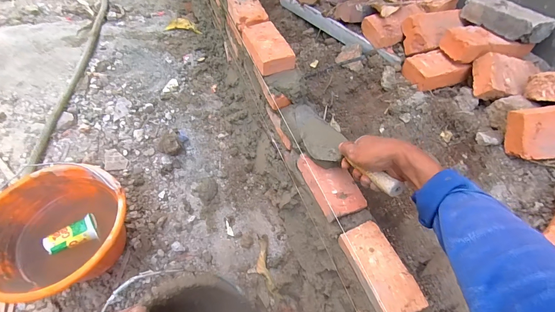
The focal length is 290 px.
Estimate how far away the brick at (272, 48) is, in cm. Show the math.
Edge pixels: (255, 24), (281, 71)
Real size ≈ 12.9 cm
Size in the image = √((281 − 255)² + (71 − 24)²) = 54 px
Distance = focal length × real size ÷ size in the image = 290 × 12.9 ÷ 54 = 69.3 cm
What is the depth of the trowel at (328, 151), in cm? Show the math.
Edge pixels: (295, 107), (400, 193)
Real size ≈ 26.2 cm
Size in the image = √((400 − 295)² + (193 − 107)²) = 136 px
Distance = focal length × real size ÷ size in the image = 290 × 26.2 ÷ 136 = 55.9 cm
